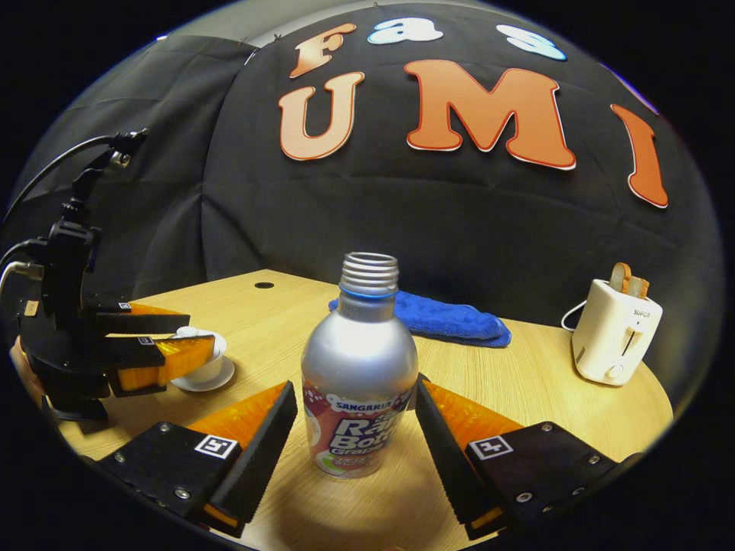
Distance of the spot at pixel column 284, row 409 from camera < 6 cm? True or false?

false

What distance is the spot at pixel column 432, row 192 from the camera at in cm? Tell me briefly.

Somewhere near 46.4 cm.

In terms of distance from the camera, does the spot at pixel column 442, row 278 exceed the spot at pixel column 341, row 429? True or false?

true

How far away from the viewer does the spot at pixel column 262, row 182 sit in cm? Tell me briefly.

Approximately 64.1 cm.

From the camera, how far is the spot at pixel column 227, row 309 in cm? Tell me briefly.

Approximately 44.2 cm.

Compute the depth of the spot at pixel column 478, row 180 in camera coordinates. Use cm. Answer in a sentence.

It's 41.2 cm away.

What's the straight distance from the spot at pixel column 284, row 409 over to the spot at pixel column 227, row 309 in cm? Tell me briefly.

~40.9 cm

